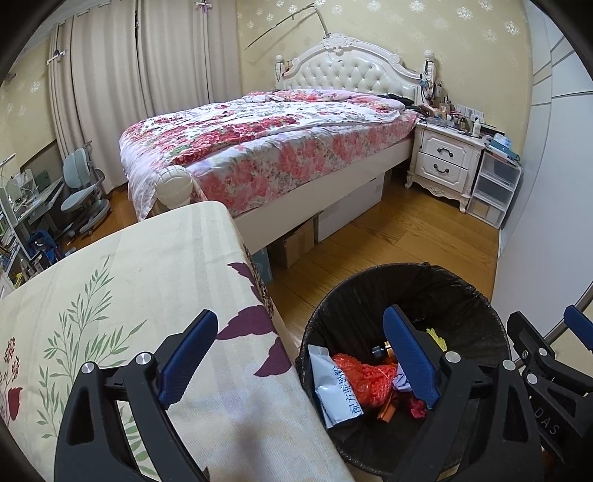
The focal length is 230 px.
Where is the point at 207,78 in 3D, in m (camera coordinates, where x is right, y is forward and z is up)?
(-1.149, 2.112, 2.165)

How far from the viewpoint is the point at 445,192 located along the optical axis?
1.402m

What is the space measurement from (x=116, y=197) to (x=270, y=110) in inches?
87.04

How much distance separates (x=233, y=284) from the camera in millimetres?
200

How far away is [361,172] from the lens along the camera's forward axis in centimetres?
108.2

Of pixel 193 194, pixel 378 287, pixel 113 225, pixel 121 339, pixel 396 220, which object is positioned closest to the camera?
pixel 121 339

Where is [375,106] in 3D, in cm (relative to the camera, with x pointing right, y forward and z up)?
(49.2, 116.8, 90.0)

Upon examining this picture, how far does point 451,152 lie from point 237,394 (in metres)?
1.722

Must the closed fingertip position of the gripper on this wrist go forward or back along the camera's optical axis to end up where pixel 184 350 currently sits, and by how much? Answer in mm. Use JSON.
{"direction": "back", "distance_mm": 49}

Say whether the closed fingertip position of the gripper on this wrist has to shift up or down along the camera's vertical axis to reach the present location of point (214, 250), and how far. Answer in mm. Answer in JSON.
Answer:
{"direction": "up", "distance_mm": 33}

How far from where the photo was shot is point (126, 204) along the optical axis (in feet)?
5.889

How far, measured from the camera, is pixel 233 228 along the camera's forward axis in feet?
0.889

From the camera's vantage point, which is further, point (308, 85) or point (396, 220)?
point (308, 85)

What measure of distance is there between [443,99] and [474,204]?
0.907 metres

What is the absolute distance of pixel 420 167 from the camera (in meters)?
1.442

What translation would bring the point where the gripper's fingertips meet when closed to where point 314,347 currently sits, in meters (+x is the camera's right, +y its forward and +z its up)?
(0.017, 0.093, -0.068)

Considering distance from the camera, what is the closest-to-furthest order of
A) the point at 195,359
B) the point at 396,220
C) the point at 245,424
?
1. the point at 195,359
2. the point at 245,424
3. the point at 396,220

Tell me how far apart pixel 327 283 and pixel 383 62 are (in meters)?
1.963

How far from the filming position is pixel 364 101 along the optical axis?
125.7 cm

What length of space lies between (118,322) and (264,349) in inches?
5.81

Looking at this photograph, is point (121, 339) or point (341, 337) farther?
point (341, 337)

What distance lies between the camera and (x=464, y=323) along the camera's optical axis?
25.4 cm

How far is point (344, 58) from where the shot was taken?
5.242 feet

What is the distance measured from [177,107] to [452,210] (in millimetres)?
3046

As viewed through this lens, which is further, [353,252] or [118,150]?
[118,150]

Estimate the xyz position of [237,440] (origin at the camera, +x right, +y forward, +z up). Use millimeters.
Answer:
(-38, 101, -119)

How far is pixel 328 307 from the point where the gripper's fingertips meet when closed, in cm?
13.3
